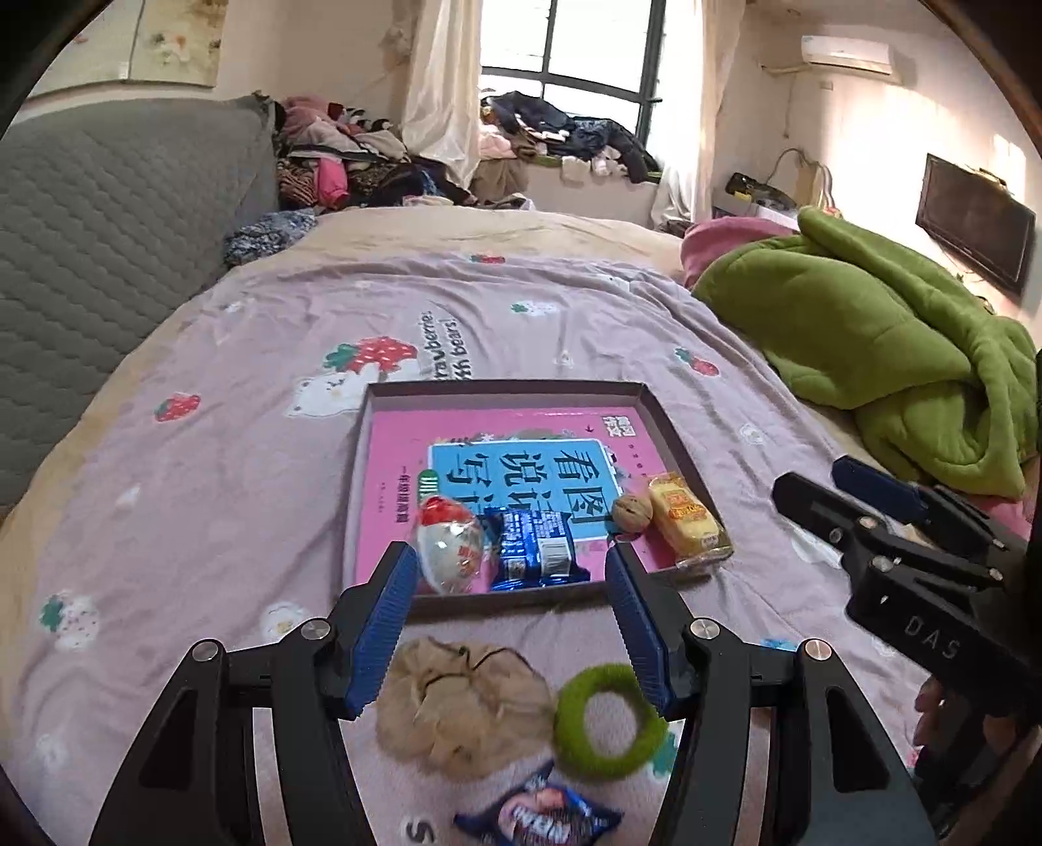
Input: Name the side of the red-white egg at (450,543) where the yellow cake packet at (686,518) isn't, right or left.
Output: left
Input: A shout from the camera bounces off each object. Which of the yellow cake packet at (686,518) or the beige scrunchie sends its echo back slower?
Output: the yellow cake packet
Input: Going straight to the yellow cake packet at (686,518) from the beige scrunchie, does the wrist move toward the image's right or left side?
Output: right
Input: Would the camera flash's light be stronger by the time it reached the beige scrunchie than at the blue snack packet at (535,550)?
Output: yes
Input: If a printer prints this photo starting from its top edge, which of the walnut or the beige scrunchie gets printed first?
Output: the walnut
